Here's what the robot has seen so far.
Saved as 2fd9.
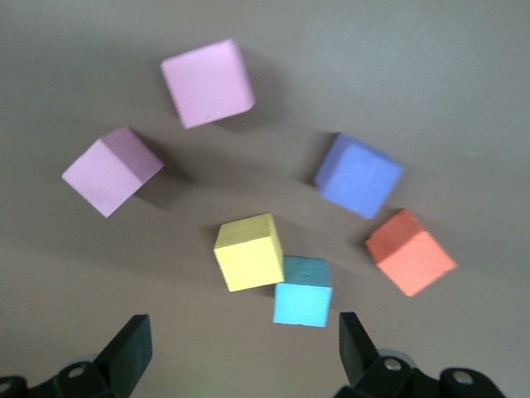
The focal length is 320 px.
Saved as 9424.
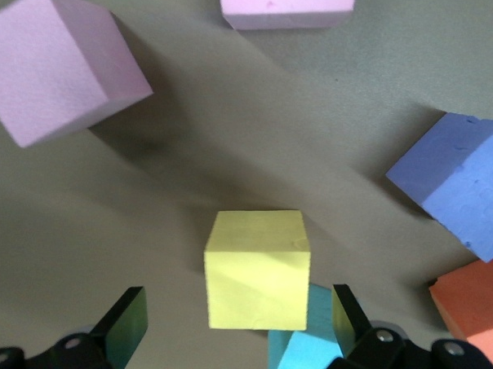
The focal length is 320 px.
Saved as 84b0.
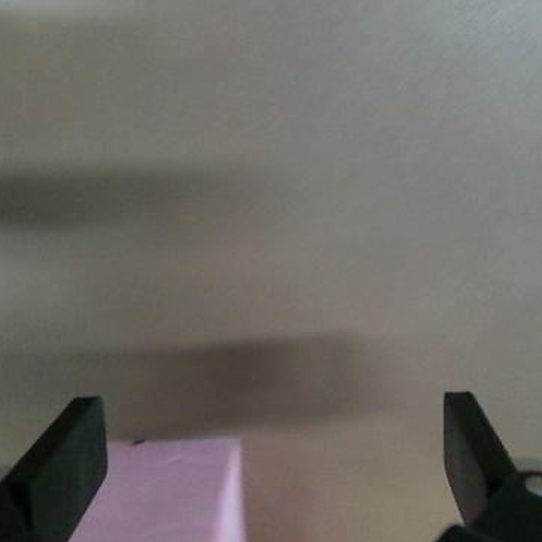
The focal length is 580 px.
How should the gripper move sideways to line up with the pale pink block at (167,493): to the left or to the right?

Left

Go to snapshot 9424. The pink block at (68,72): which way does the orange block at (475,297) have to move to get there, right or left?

Left

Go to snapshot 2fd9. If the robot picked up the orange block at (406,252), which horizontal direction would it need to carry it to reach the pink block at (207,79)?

Left

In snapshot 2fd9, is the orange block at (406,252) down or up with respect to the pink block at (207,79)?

Down

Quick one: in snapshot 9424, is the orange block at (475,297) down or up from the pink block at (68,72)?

Down

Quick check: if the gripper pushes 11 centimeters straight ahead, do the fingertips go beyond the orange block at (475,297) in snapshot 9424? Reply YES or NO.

YES

